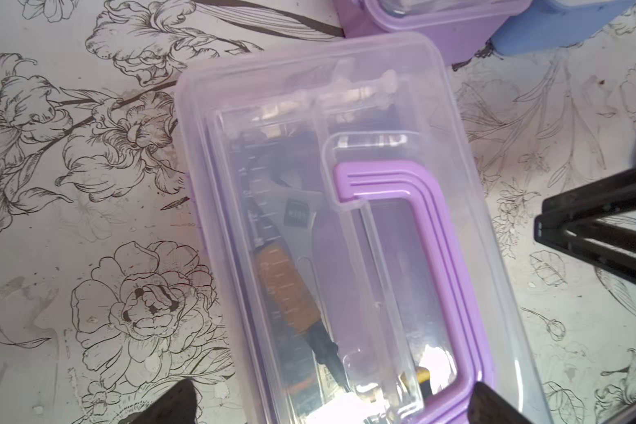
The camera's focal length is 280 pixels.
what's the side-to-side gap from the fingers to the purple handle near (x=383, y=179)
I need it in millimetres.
23 millimetres to the right.
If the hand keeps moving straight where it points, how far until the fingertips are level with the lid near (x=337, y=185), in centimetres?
The lid near (x=337, y=185): 6.3 centimetres.
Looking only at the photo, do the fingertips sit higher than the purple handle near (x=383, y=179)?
No.
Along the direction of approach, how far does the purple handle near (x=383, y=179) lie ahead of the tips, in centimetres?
That'd be 6.5 centimetres.
